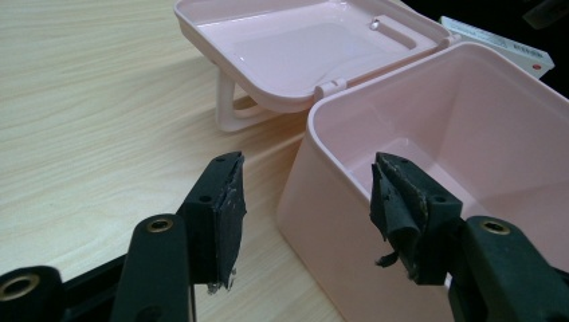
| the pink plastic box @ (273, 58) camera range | 24.4 centimeters. |
